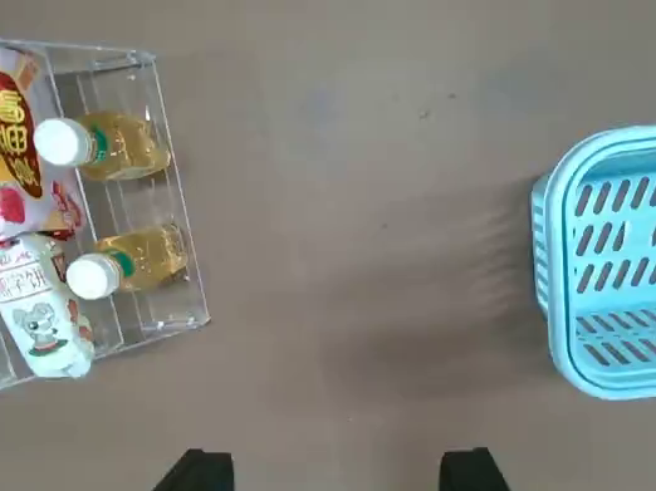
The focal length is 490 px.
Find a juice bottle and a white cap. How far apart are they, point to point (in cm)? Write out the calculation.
Juice bottle: pixel (111, 145), depth ≈ 46.2 cm
White cap: pixel (94, 275), depth ≈ 44.0 cm
Gap across the image ≈ 12.7 cm
Depth gap = 46.2 − 44.0 = 2.2 cm
Total distance = √(gap across the image² + depth gap²) = √(12.7² + 2.2²) = 12.9 cm
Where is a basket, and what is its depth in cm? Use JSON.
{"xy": [650, 216], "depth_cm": 56.8}
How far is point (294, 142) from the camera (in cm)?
55.9
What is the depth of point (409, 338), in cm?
61.6
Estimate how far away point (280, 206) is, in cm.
57.8
